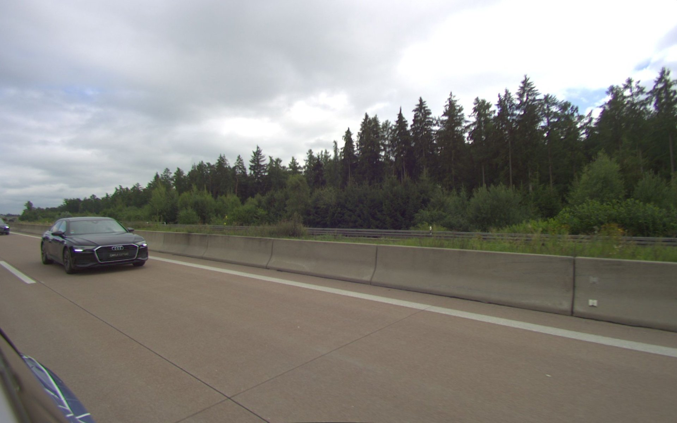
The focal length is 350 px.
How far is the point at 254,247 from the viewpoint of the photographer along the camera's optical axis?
1026 centimetres

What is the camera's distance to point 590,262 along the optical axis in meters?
5.00

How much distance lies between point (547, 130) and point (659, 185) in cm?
4395

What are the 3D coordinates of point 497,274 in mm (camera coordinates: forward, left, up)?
(5763, -2694, -1016)

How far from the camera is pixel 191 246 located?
12718mm

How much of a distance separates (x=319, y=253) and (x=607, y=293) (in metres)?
5.46

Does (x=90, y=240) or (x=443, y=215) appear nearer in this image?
(x=90, y=240)

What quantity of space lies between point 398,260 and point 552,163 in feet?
230

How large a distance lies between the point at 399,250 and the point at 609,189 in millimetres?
34122

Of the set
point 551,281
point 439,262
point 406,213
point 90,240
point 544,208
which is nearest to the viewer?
point 551,281

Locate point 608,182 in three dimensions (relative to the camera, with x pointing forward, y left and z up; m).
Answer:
(31.35, -24.56, 2.43)

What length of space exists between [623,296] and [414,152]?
247 feet

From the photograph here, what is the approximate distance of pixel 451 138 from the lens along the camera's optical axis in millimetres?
75004

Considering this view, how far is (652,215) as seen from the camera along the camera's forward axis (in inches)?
813

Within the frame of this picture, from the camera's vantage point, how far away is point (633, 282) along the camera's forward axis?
4.71 meters

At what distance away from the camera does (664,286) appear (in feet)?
14.7

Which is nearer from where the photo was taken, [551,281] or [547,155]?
[551,281]

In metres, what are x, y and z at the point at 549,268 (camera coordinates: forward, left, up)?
(5.38, -3.30, -0.86)

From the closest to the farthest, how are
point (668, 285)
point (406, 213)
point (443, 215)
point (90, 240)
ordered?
point (668, 285) → point (90, 240) → point (443, 215) → point (406, 213)

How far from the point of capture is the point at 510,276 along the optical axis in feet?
18.6

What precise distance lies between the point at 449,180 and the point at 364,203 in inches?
1261

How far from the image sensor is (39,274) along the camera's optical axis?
931cm

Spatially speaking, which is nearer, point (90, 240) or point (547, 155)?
point (90, 240)
